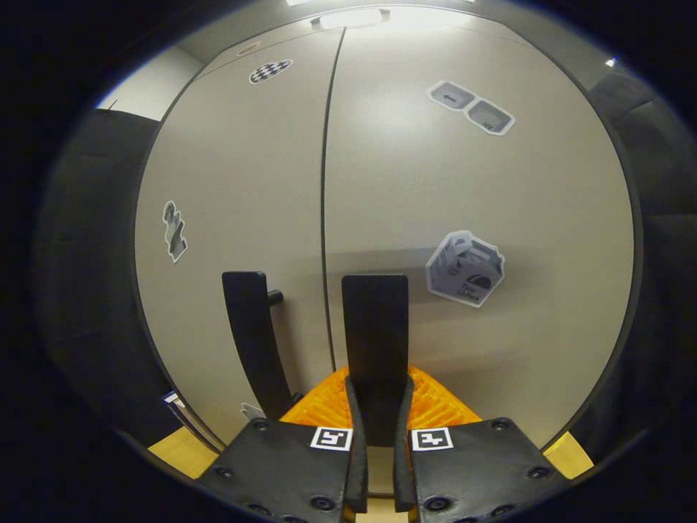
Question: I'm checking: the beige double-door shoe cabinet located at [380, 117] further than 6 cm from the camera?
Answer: yep

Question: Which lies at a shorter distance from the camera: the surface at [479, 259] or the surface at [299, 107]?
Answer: the surface at [479, 259]

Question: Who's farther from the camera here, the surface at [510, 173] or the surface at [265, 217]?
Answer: the surface at [265, 217]

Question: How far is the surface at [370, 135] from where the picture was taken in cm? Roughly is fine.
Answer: ~13 cm

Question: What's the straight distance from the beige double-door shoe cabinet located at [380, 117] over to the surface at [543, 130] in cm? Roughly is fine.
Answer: ~12 cm

